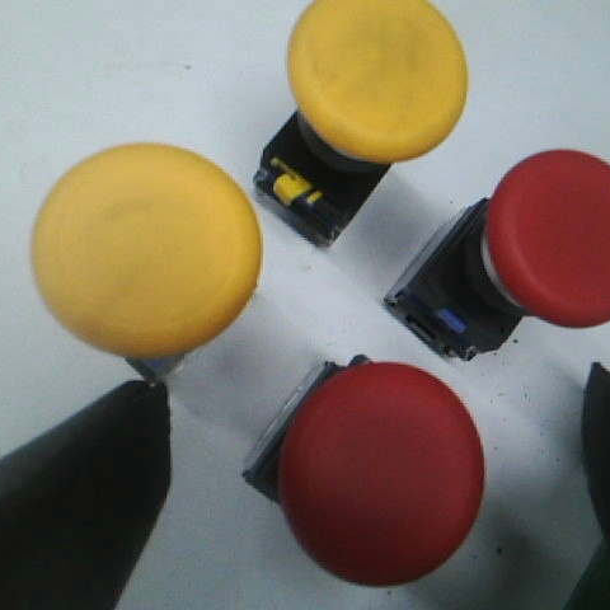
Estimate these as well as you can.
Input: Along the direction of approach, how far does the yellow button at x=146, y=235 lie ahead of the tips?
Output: 8 millimetres
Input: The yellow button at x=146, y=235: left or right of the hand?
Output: left
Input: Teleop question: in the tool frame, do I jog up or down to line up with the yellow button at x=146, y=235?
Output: up
